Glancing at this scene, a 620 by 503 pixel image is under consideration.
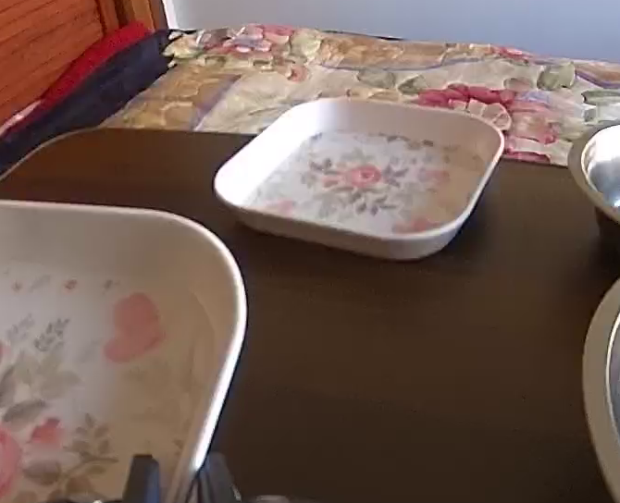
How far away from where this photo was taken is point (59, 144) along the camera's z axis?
19.33 inches

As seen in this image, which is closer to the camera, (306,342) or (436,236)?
(306,342)

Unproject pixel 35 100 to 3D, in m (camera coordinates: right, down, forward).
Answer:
(-0.465, -0.271, 1.103)

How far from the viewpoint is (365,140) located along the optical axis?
430 mm

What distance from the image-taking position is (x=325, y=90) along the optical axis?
3.943 feet

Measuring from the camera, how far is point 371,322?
0.974 feet

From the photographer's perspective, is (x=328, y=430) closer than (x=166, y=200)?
Yes

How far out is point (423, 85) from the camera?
3.915ft

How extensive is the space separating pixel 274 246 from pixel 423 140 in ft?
0.45

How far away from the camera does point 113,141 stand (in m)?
0.48

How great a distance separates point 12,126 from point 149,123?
9.07 inches

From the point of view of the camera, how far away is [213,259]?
0.512ft

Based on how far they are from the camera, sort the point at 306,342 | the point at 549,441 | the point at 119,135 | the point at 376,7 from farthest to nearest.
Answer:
1. the point at 376,7
2. the point at 119,135
3. the point at 306,342
4. the point at 549,441

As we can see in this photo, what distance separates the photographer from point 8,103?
1.05 meters

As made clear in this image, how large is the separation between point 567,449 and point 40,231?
0.631 ft

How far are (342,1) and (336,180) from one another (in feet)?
6.09

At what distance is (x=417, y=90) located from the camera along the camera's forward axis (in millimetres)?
1181

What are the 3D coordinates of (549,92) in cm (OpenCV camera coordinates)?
(43.0, -28.2, 114.4)

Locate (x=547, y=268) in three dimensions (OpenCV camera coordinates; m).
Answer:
(0.115, 0.006, 0.318)

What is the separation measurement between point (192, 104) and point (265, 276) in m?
0.85

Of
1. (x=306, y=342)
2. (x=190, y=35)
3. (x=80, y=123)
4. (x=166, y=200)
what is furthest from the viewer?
(x=190, y=35)

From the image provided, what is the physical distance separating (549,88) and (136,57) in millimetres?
758

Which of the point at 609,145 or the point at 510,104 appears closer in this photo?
the point at 609,145
